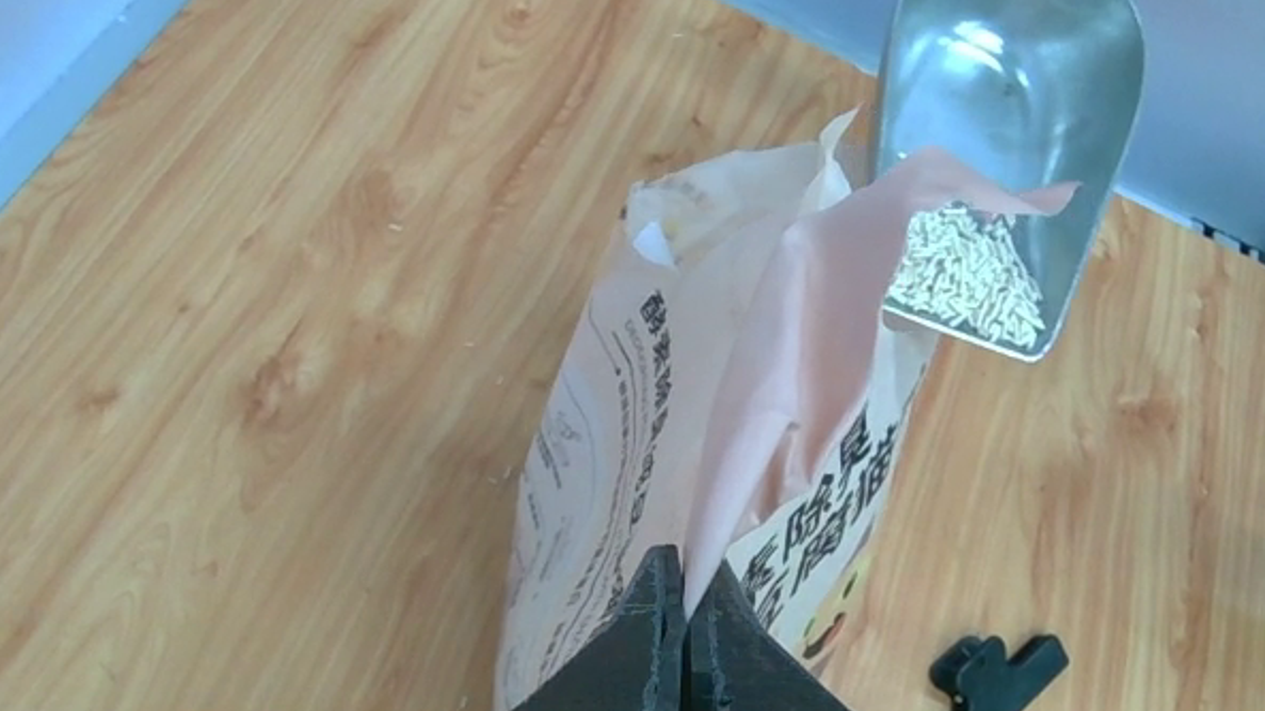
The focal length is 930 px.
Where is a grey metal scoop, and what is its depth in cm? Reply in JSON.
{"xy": [1014, 48], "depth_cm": 28.8}
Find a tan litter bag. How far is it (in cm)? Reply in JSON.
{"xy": [713, 451], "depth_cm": 13.9}
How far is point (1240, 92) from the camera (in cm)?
60.1
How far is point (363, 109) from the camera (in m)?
0.496
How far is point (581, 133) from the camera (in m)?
0.525
